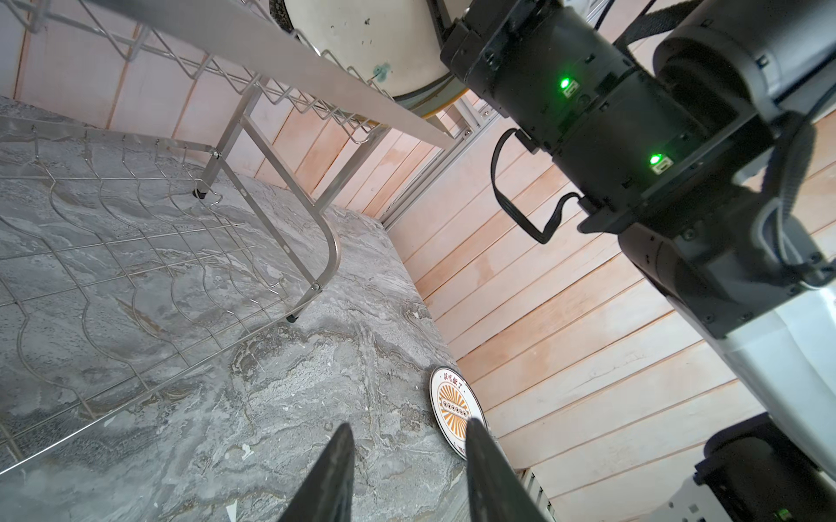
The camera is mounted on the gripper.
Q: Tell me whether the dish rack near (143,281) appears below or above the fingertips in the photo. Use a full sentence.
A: In the photo, the dish rack near (143,281) is above the fingertips.
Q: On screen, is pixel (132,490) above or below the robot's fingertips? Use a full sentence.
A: In the picture, pixel (132,490) is below the robot's fingertips.
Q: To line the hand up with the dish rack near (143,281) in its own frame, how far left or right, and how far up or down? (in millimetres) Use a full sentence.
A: The in-plane displacement from the gripper axis to the dish rack near (143,281) amounts to 294 millimeters left and 71 millimeters down.
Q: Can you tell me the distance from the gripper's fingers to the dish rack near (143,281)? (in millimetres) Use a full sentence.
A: Measured from the fingertips, the dish rack near (143,281) is 374 millimeters away.
